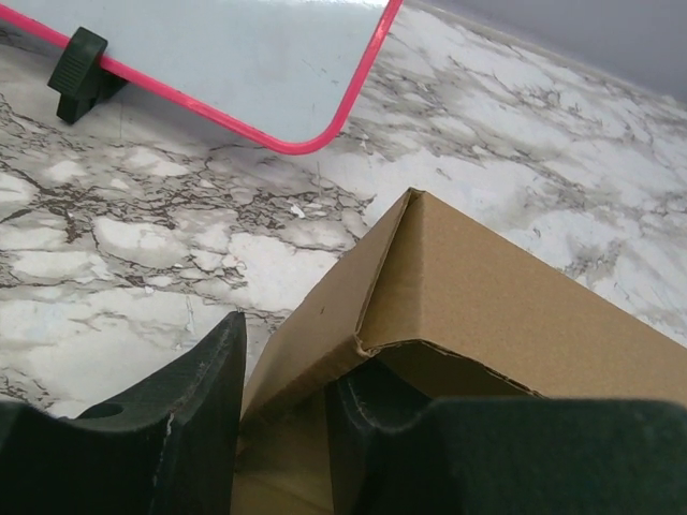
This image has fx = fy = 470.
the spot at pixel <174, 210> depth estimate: 211 mm
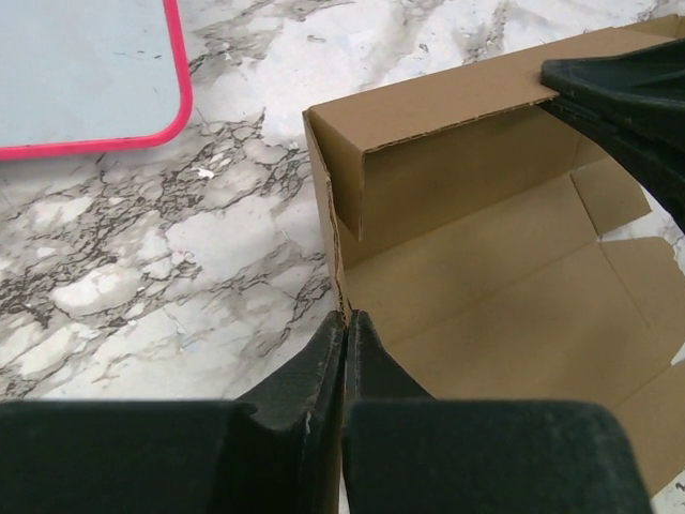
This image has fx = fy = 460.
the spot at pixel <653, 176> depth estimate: 158 mm
